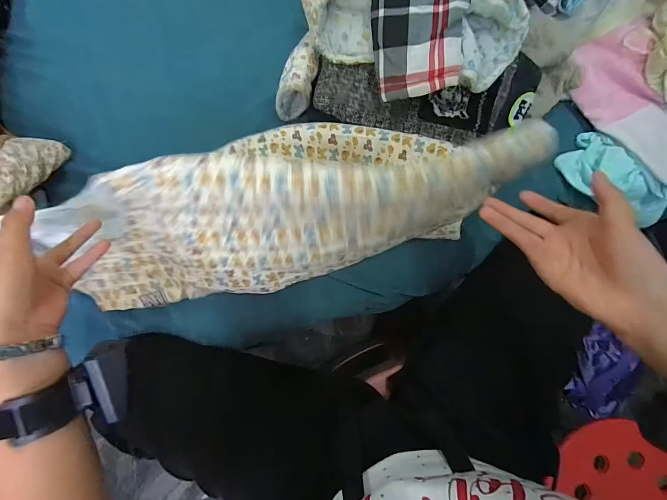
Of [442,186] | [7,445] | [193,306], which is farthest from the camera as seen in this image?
[193,306]

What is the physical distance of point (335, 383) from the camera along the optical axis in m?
0.630

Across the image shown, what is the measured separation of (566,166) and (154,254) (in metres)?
0.591

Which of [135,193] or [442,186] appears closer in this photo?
[135,193]

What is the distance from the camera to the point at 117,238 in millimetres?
383

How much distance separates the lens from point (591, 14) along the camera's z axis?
1.459 ft

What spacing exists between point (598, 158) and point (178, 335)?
0.655 m

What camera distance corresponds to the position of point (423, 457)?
0.405 metres

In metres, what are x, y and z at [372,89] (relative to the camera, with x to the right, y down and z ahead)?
(0.052, -0.214, 0.414)

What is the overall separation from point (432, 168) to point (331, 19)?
233 mm

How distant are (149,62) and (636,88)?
75.0cm

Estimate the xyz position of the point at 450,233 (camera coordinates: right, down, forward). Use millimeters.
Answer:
(162, -22, 431)

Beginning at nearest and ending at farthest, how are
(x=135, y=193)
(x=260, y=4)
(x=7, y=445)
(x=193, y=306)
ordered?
(x=7, y=445) < (x=135, y=193) < (x=193, y=306) < (x=260, y=4)

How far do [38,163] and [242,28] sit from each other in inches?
15.12

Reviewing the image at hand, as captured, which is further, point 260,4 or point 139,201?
point 260,4

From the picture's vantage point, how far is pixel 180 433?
41.9 cm

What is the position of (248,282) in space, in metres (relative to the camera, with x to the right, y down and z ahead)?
(-0.111, 0.042, 0.405)

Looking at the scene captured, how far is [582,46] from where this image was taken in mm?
469

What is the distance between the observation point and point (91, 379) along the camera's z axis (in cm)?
26.6

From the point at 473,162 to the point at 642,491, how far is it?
73.0 centimetres

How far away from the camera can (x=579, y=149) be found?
1.508 feet

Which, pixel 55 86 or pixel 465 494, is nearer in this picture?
pixel 465 494

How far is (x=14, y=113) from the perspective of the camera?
51.5cm
